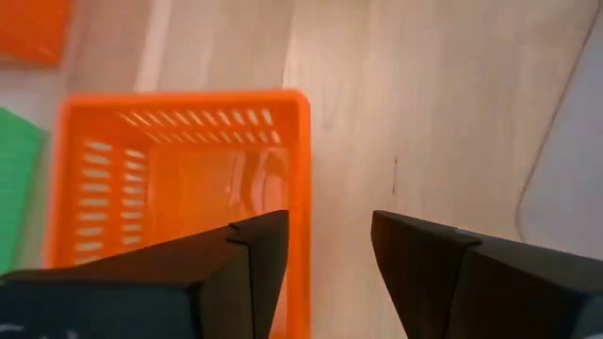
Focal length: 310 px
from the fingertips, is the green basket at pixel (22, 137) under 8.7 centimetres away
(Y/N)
N
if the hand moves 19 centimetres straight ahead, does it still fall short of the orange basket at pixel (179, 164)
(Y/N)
N
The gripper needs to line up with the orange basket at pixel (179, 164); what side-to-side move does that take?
Left by 8.6 centimetres
